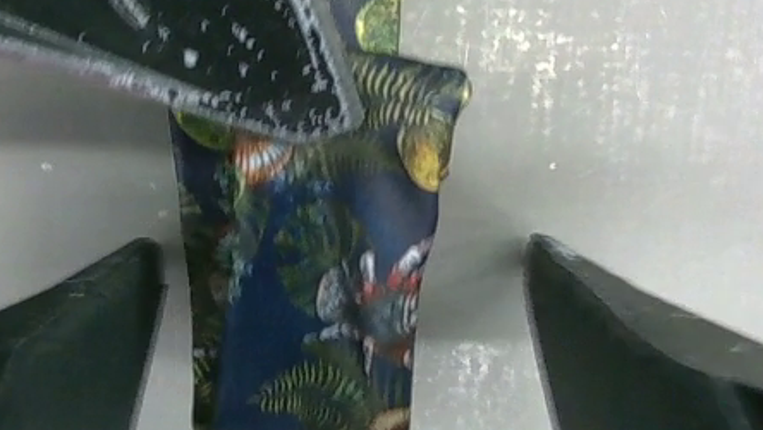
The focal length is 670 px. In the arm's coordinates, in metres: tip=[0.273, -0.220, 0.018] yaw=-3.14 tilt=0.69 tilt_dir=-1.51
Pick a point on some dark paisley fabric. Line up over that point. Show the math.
Dark paisley fabric: at (306, 239)
Spot straight below the gripper: (341, 254)
Error right in the image: about -0.004 m
Error up in the image: about 0.013 m
Image right, in the arm's axes = (cos(yaw), sin(yaw)) = (cos(-3.14), sin(-3.14)) = (-1.000, -0.002)
Image up, in the arm's axes = (-sin(yaw), cos(yaw)) = (0.002, -1.000)
Move = error right * image right + error up * image up = -0.004 * (-1.000, -0.002) + 0.013 * (0.002, -1.000) = (0.004, -0.013) m
New position = tip + move = (0.273, -0.220) + (0.004, -0.013) = (0.277, -0.233) m
Length of the move = sqrt(0.004^2 + (-0.013)^2) = 0.014 m
Lined up before moving (within 0.02 m)? 0.014 < 0.02, so yes
